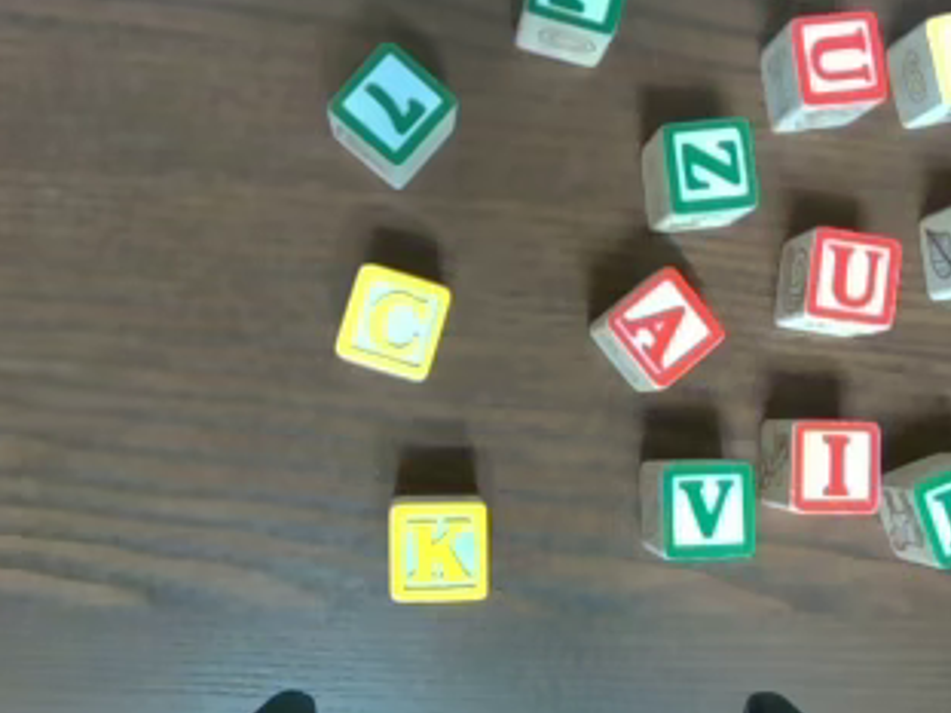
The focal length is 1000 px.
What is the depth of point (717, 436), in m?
0.35
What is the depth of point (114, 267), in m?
0.33
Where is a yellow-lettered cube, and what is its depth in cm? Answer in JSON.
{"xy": [399, 304], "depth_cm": 30.8}
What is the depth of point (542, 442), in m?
0.34
